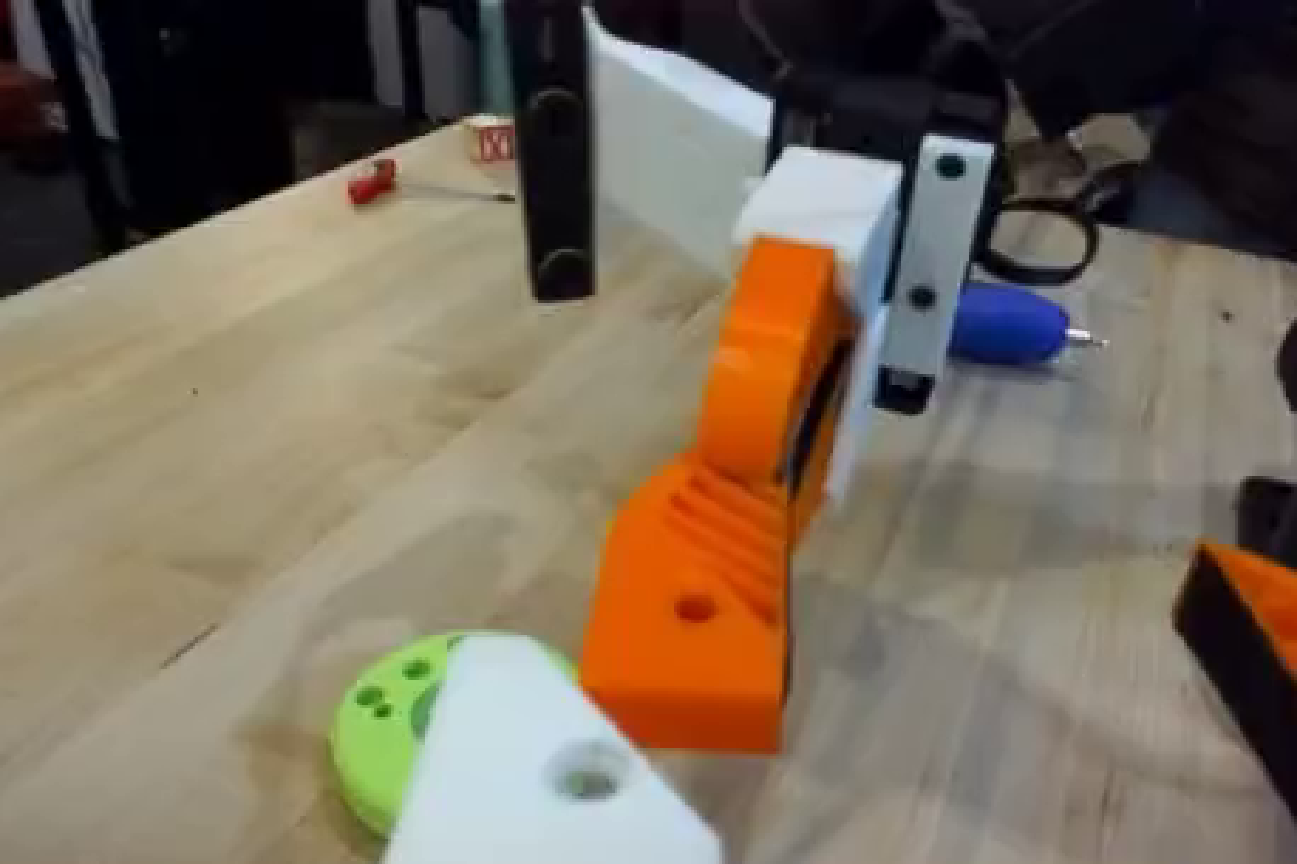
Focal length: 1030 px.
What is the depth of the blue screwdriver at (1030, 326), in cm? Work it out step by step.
Actual span ≈ 4.2 cm
Edges: (1024, 366), (1036, 296)
Span in pixels = sqrt((1036 - 1024)^2 + (366 - 296)^2) = 71 px
Distance from the camera = focal length * actual span / span in pixels = 1030 * 4.2 / 71 = 60.9 cm
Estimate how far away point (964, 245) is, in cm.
28.1
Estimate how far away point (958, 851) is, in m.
0.349
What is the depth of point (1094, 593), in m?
0.470
